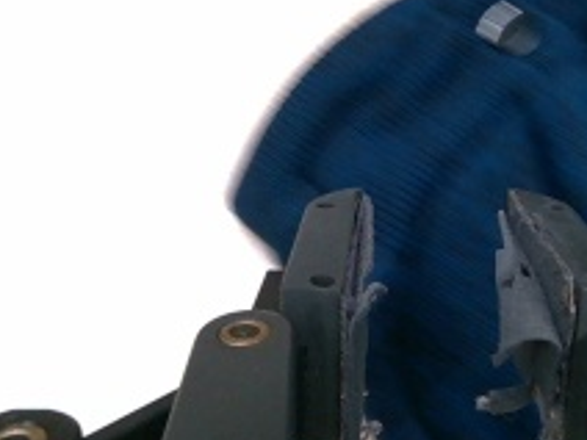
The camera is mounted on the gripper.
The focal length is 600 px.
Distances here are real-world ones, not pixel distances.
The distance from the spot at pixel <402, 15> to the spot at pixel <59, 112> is 10 centimeters.
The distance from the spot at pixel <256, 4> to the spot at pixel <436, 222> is 9 centimeters.
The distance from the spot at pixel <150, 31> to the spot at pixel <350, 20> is 6 centimeters.
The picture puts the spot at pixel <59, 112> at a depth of 18 centimeters.
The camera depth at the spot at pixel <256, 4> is 18 centimeters.
